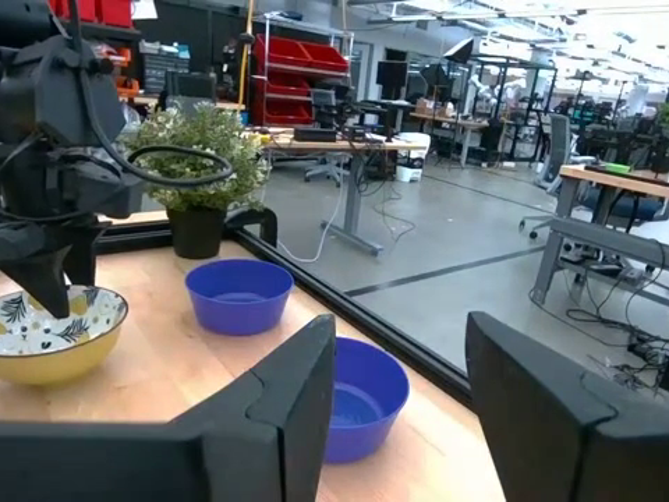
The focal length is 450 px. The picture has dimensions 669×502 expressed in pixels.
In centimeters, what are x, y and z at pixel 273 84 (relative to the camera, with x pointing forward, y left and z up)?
(482.2, 64.6, 179.3)

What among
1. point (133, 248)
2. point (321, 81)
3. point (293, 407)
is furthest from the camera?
point (321, 81)

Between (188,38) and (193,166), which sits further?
(188,38)

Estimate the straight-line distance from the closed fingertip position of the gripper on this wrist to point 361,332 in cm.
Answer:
41.4

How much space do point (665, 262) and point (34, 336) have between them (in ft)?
8.16

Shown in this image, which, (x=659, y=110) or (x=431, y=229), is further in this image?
(x=431, y=229)

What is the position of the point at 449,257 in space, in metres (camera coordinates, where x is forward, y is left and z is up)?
(3.318, -0.869, -0.047)

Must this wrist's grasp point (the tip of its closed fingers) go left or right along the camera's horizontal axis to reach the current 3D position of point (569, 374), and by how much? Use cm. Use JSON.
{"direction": "right", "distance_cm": 2.2}

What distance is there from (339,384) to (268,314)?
120 millimetres

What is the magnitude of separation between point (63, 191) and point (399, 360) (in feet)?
1.15

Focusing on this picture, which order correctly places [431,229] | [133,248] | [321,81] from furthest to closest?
[321,81] > [431,229] > [133,248]

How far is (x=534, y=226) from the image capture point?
422.9 centimetres

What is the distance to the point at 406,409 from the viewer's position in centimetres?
40.2

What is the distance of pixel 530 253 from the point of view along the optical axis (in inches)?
142.49

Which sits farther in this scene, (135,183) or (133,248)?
(133,248)

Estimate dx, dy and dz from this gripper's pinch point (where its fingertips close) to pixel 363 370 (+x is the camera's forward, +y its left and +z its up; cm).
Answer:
(30.0, -1.1, -9.1)

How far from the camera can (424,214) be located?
436.1 centimetres

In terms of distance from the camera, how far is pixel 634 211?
286.4 cm

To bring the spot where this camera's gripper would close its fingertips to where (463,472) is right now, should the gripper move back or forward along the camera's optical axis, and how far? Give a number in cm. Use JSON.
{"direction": "forward", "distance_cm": 23.4}

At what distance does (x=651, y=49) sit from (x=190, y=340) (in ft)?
19.10

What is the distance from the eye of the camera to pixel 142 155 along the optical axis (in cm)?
58.5

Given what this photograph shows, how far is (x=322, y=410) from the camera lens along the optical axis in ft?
0.28

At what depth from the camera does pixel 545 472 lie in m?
0.07

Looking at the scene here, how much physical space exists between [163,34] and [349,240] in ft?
8.69

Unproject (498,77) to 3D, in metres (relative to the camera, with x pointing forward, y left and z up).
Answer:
(5.261, -1.978, 2.091)

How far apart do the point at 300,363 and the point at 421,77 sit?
5.81 m

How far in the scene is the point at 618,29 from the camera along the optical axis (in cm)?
467.1
